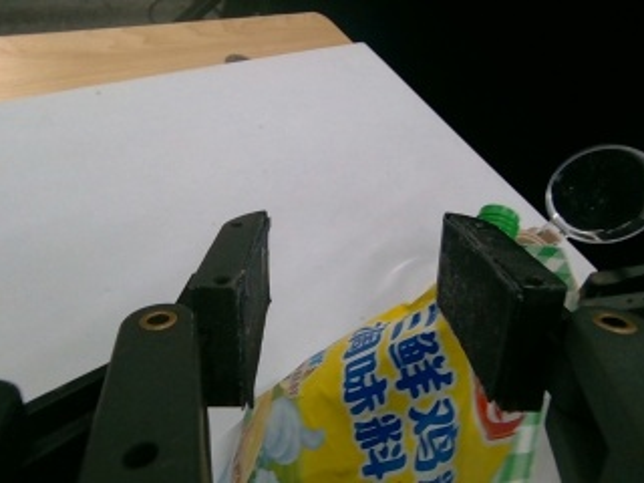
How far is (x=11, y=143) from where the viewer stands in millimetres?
286

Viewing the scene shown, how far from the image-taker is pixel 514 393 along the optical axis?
0.081 m

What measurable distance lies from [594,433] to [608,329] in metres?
0.016

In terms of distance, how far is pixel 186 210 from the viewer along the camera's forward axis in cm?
32.5

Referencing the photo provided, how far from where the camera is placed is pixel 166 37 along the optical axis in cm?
46.3

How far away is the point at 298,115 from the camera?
1.520 feet

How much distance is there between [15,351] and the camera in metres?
0.221

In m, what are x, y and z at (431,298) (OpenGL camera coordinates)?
(0.045, -0.024, -0.182)

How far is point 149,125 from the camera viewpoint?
0.355 m

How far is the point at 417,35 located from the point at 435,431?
2.930 feet

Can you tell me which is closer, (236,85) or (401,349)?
(401,349)

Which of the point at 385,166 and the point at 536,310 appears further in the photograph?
the point at 385,166

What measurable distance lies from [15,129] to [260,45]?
32.8 cm

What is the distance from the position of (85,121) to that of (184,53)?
0.177 m

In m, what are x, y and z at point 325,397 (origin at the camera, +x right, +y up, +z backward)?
(0.001, -0.064, -0.179)

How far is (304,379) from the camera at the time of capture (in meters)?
0.195

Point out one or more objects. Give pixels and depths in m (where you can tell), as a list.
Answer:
- pouch (385,397): 0.162 m
- green cap (498,214)

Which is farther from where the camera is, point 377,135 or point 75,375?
point 377,135
